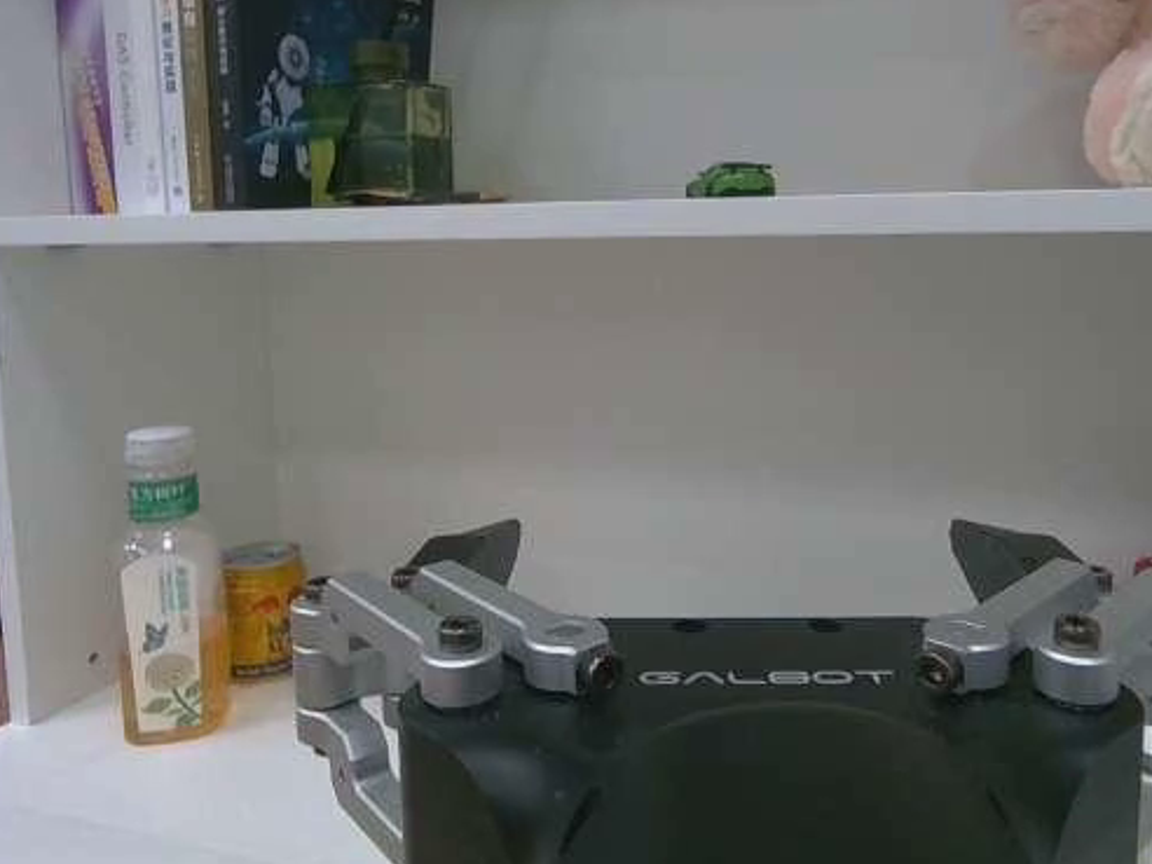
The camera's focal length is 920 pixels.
Input: length the bottle located at (174, 663) please
A. 39.2 centimetres
B. 20.5 centimetres
C. 10.7 centimetres
D. 74.8 centimetres
Output: B.
Input: Depth of the can from the viewer?
A. 35.7 centimetres
B. 66.7 centimetres
Output: B.
Input: Distance of the tiny green toy car from the lens?
A. 51.1 centimetres
B. 100.3 centimetres
C. 196.8 centimetres
D. 386.5 centimetres
Output: A.
